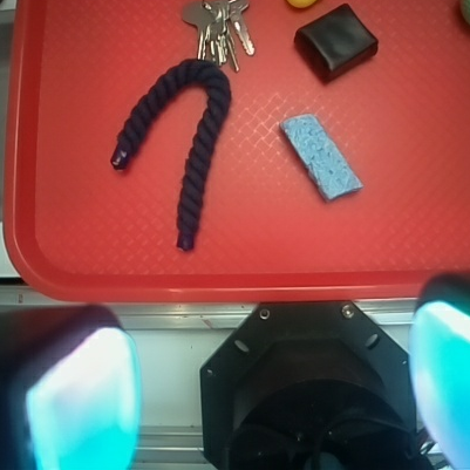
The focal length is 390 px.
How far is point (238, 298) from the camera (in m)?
0.275
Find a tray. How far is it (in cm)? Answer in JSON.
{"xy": [50, 141], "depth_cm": 29.5}
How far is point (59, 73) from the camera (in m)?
0.301
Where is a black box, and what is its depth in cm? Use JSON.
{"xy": [335, 40], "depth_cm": 28.4}
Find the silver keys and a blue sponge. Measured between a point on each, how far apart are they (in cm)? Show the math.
Silver keys: at (219, 24), depth ≈ 30.1 cm
Blue sponge: at (321, 155), depth ≈ 27.6 cm
Offset in the image plane ≈ 13.1 cm
Depth offset = 30.1 - 27.6 = 2.5 cm
Distance = √(offset in the image plane² + depth offset²) = √(13.1² + 2.5²) = 13.3 cm
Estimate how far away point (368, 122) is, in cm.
30.2
